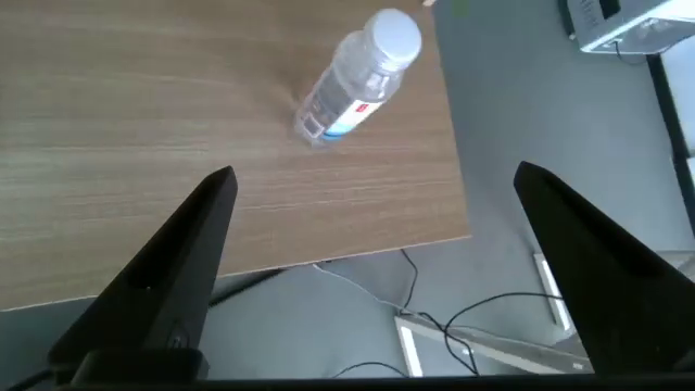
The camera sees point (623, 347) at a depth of 8 centimetres.
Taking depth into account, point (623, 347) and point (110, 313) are 11 centimetres apart.
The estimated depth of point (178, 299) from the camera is 8 centimetres.
